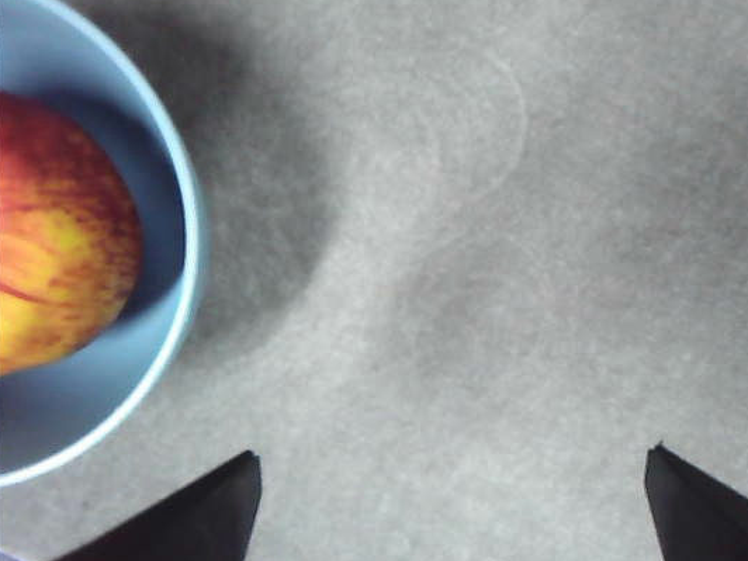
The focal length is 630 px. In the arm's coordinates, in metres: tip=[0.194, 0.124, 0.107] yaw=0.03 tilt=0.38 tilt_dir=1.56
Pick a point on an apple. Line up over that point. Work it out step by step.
Apple: at (49, 235)
Spot straight below the gripper: (449, 407)
Gap right in the image: about -0.091 m
Gap up in the image: about 0.046 m
Image right, in the arm's axes = (cos(yaw), sin(yaw)) = (cos(0.03), sin(0.03)) = (1.000, 0.030)
Image up, in the arm's axes = (-sin(yaw), cos(yaw)) = (-0.030, 1.000)
Move = gap right * image right + gap up * image up = -0.091 * (1.000, 0.030) + 0.046 * (-0.030, 1.000) = (-0.092, 0.043) m
New position = tip + move = (0.194, 0.124) + (-0.092, 0.043) = (0.102, 0.167) m
Distance to move = sqrt((-0.092)^2 + 0.043^2) = 0.102 m
Lined up before moving (within 0.02 m)? 0.102 >= 0.02, so no
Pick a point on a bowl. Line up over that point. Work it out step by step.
Bowl: at (158, 194)
Spot straight below the gripper: (449, 407)
Gap right in the image: about -0.090 m
Gap up in the image: about 0.066 m
Image right, in the arm's axes = (cos(yaw), sin(yaw)) = (cos(0.03), sin(0.03)) = (1.000, 0.030)
Image up, in the arm's axes = (-sin(yaw), cos(yaw)) = (-0.030, 1.000)
Move = gap right * image right + gap up * image up = -0.090 * (1.000, 0.030) + 0.066 * (-0.030, 1.000) = (-0.092, 0.063) m
New position = tip + move = (0.194, 0.124) + (-0.092, 0.063) = (0.102, 0.187) m
Distance to move = sqrt((-0.092)^2 + 0.063^2) = 0.112 m
Lined up before moving (within 0.02 m)? 0.112 >= 0.02, so no
